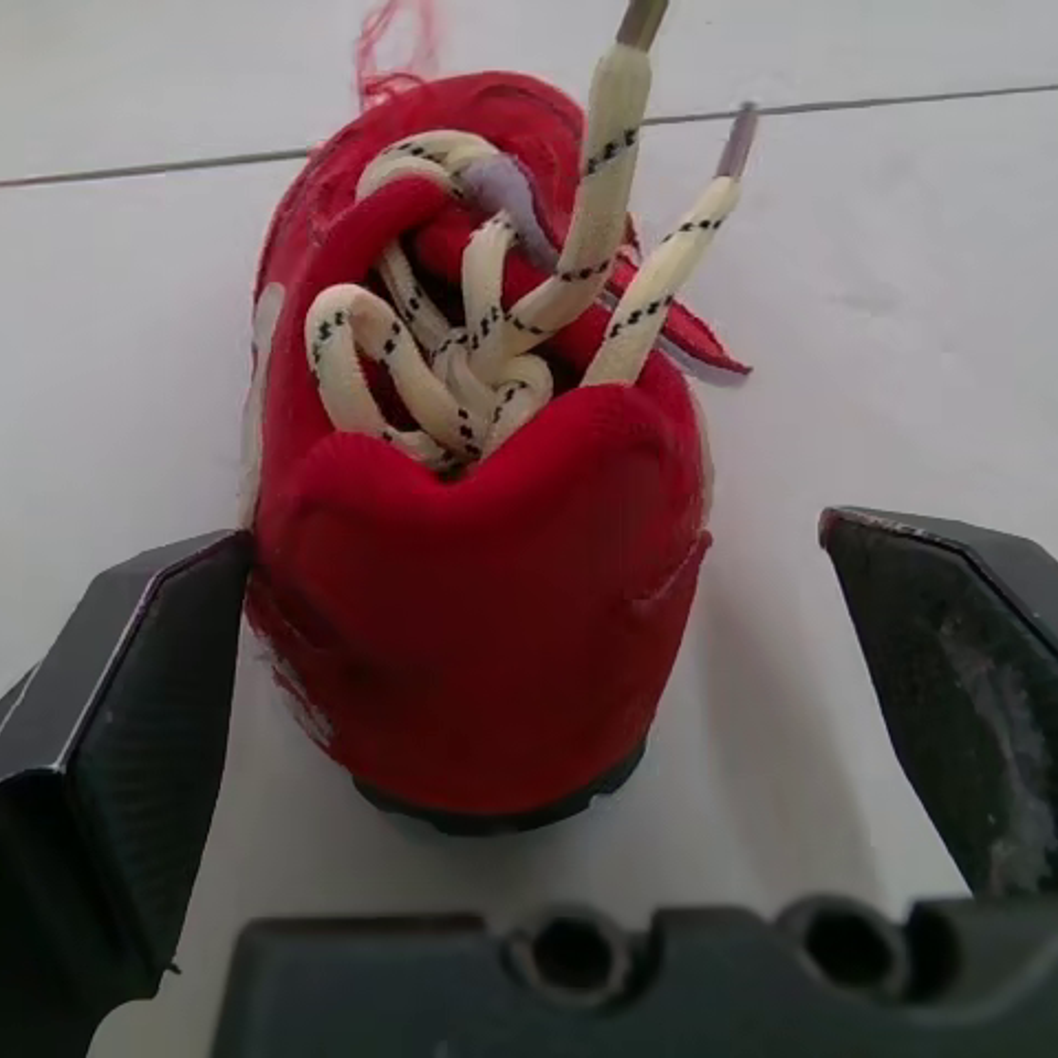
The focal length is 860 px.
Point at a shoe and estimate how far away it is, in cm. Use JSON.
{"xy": [479, 472], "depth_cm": 7.4}
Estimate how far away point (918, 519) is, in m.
0.087
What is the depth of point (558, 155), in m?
0.113
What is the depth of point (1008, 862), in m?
0.067
